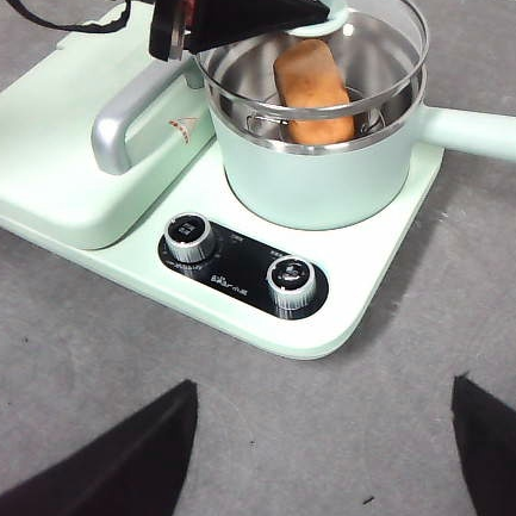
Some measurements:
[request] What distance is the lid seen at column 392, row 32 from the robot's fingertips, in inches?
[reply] 13.3
